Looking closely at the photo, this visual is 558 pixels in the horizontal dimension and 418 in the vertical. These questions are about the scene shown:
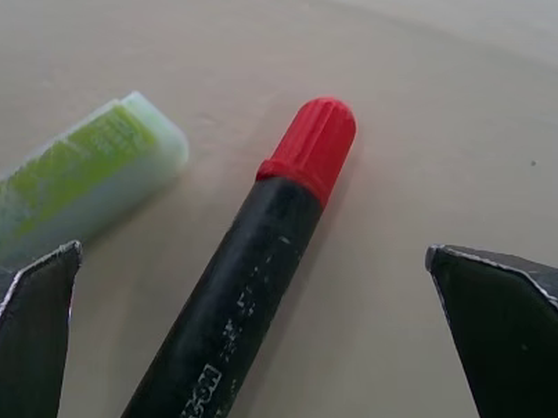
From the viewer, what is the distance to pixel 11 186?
0.131 meters

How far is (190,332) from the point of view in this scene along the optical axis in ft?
0.388

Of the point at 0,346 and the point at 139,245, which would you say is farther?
the point at 139,245

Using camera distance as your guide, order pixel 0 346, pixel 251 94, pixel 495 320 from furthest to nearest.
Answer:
pixel 251 94
pixel 495 320
pixel 0 346

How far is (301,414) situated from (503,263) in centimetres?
6.4

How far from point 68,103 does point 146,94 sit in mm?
24

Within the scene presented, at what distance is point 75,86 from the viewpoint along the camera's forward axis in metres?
0.161

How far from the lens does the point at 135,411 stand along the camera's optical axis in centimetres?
11.1

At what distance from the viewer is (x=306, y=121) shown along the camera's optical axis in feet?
0.500

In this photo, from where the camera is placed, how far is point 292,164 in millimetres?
142

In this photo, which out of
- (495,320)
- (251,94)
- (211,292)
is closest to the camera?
(495,320)

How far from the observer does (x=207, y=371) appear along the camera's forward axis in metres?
0.115

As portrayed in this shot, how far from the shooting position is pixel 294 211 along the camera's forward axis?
0.136 metres

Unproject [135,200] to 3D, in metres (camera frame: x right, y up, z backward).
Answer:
(-0.039, 0.002, -0.145)

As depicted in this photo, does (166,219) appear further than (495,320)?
Yes

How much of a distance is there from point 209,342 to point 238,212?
0.118 feet

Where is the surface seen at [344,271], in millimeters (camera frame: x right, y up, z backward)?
(17, -17, -147)

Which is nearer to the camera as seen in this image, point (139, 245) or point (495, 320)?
point (495, 320)

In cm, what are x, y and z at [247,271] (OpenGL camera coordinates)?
(-0.7, -1.4, -12.6)

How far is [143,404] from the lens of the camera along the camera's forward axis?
0.111 meters

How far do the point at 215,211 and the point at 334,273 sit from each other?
0.118ft

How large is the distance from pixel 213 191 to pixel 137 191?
21 millimetres
